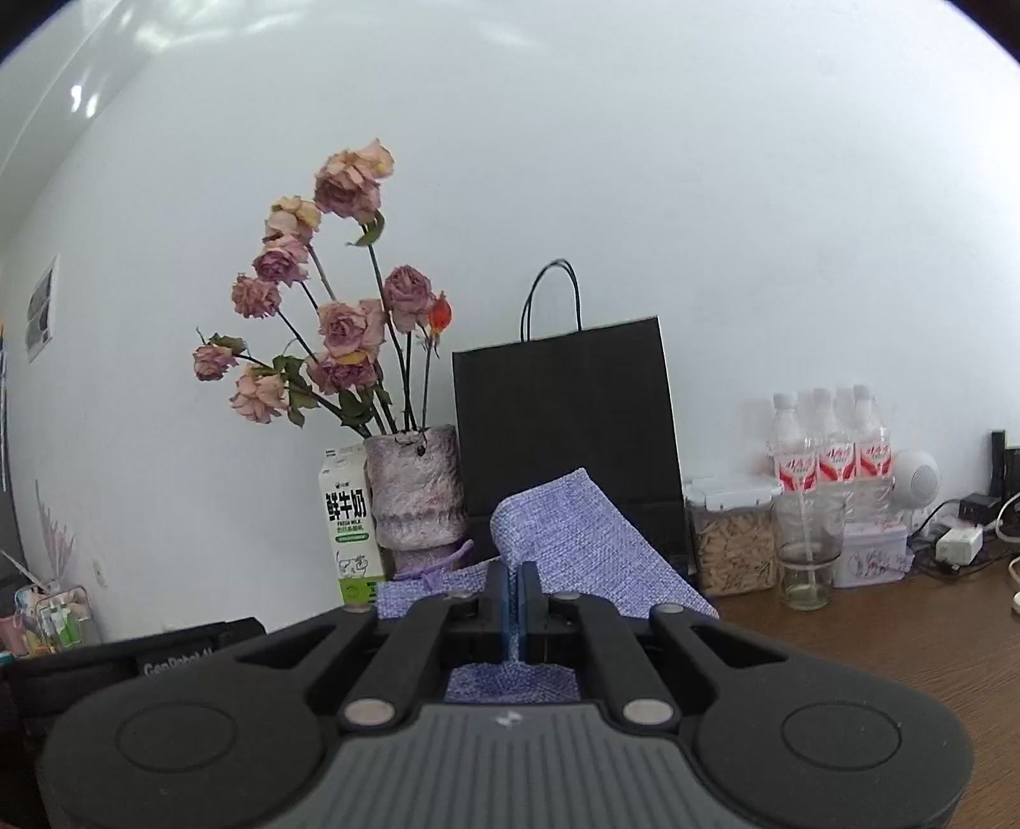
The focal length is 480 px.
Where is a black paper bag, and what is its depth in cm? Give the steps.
Position in the image: (550, 407)
Edge pixels: (460, 440), (670, 410)
Span in pixels = √((670 − 460)² + (440 − 410)²) = 212 px
Physical span ≈ 24.8 cm
Distance = focal length × physical span / span in pixels = 480 × 24.8 / 212 = 56.2 cm
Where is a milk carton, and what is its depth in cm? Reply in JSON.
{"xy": [342, 479], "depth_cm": 63.9}
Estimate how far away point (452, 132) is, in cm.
63.3
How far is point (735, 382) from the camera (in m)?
0.58
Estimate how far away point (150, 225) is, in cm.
84.0
